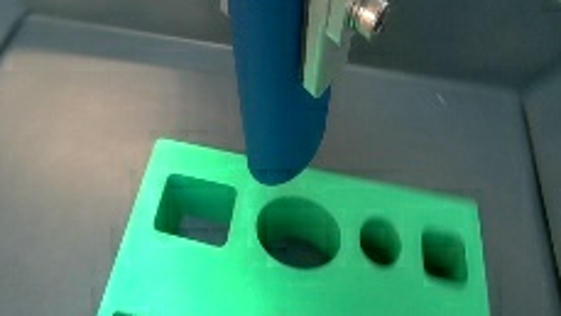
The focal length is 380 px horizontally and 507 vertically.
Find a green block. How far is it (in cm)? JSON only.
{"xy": [388, 297], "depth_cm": 22.8}
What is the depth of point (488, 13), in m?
0.32
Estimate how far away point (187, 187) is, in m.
0.28
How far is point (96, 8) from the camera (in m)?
0.42
